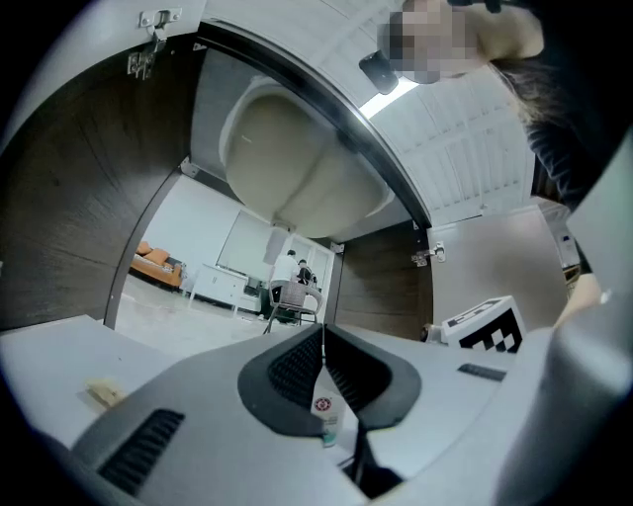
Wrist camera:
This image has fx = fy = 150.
Which is nearer to us in this shot, the spot at pixel (x=252, y=173) or the spot at pixel (x=406, y=161)? Tell me briefly.
Answer: Should be the spot at pixel (x=252, y=173).
What distance separates the spot at pixel (x=218, y=345) from the camera? Tell me briefly.
Answer: Close to 32.9 inches.
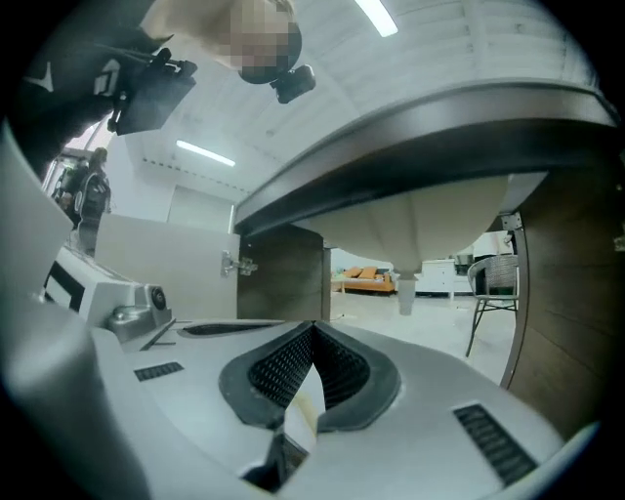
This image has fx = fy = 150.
Which is nearer to us in this shot, the spot at pixel (x=246, y=229) or the spot at pixel (x=246, y=183)? Tell me briefly.
Answer: Should be the spot at pixel (x=246, y=229).
What distance separates the spot at pixel (x=227, y=185) from the camera? Tell me briefly.
Answer: Close to 148.8 inches.
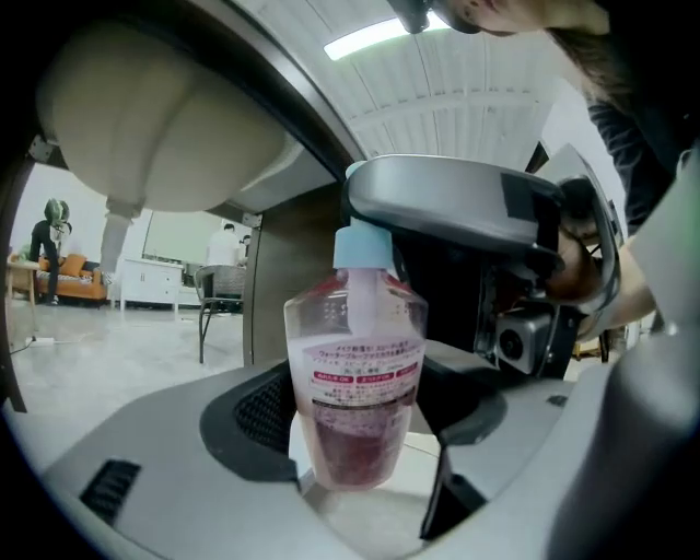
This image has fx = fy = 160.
Which is nearer to us in this shot, the spot at pixel (x=375, y=147) or the spot at pixel (x=294, y=155)? Tell me briefly.
Answer: Should be the spot at pixel (x=294, y=155).
What distance separates the spot at pixel (x=303, y=191) from the camera? Tell me briefly.
Answer: Close to 16.6 inches.
